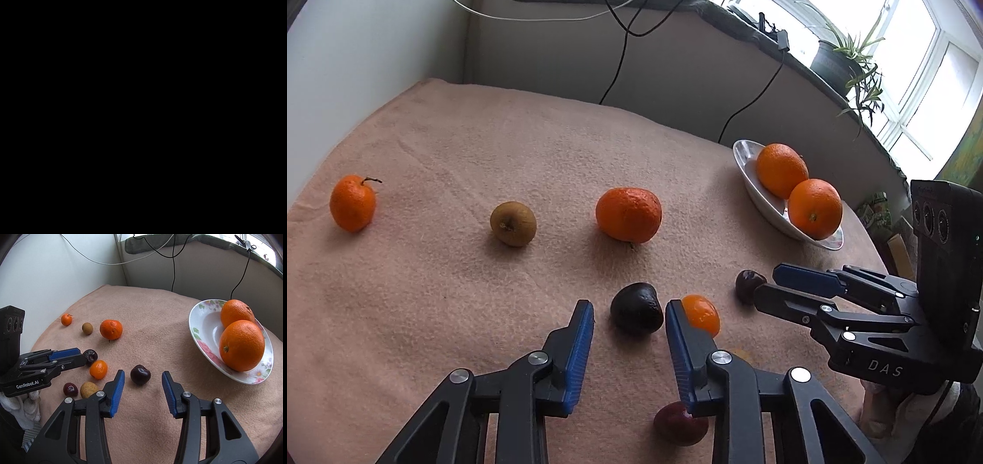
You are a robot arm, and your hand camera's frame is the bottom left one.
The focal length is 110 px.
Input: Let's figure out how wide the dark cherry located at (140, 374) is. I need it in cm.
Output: 2.5 centimetres
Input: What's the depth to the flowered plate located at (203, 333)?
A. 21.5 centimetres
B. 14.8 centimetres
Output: B
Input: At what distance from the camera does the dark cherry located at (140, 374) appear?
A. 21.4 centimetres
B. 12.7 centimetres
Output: B
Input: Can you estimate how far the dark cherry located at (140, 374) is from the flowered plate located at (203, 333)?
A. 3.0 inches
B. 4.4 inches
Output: B
